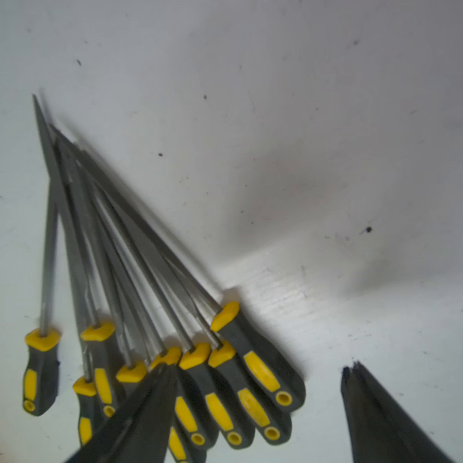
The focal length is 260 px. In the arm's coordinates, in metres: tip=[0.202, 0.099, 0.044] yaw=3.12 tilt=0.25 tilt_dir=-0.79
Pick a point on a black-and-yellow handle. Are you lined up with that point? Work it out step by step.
Black-and-yellow handle: at (42, 369)
Going straight down, the gripper lands at: (269, 310)
Offset right in the image ~ -0.141 m
Offset up in the image ~ -0.049 m
Image right, in the arm's axes = (cos(yaw), sin(yaw)) = (cos(3.12), sin(3.12)) = (-1.000, 0.022)
Image up, in the arm's axes = (-sin(yaw), cos(yaw)) = (-0.022, -1.000)
Move = offset right * image right + offset up * image up = -0.141 * (-1.000, 0.022) + (-0.049) * (-0.022, -1.000) = (0.142, 0.046) m
Target = tip + move = (0.202, 0.099) + (0.142, 0.046) = (0.344, 0.145) m
Distance to move = sqrt(0.142**2 + 0.046**2) = 0.149 m
Lined up (within 0.02 m)? 0.149 >= 0.02, so no
